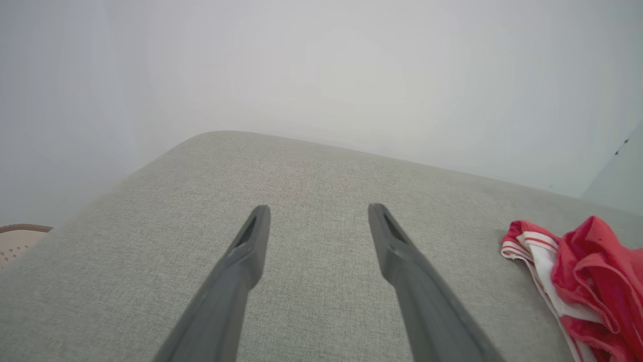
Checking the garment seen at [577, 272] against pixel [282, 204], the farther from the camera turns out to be pixel [282, 204].
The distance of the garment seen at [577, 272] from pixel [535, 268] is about 2.5 in.
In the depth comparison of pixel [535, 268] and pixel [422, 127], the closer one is pixel [535, 268].
